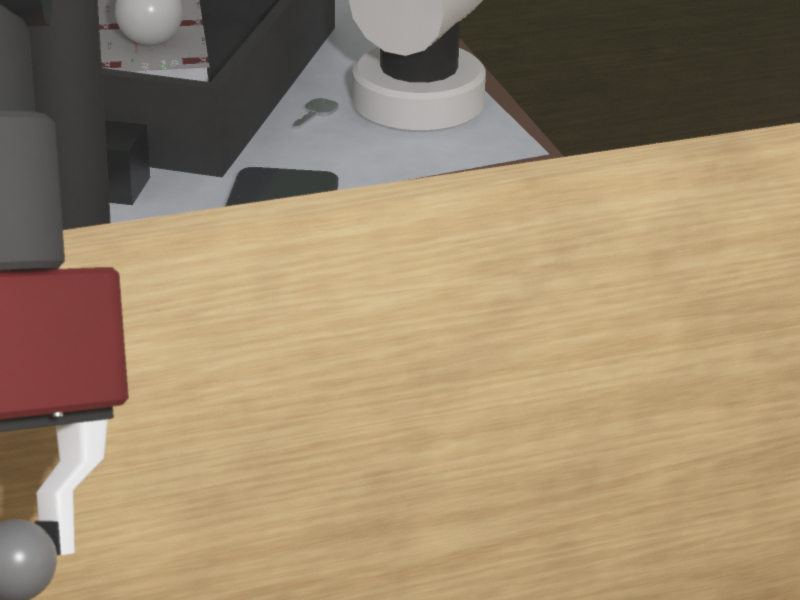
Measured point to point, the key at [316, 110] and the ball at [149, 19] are 0.16 meters apart.
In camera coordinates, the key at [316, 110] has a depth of 1.51 meters.
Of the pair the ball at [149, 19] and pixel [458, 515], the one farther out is the ball at [149, 19].
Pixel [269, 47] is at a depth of 1.49 meters.
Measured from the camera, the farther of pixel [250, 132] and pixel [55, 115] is pixel [250, 132].
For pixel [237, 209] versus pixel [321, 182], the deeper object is pixel [321, 182].
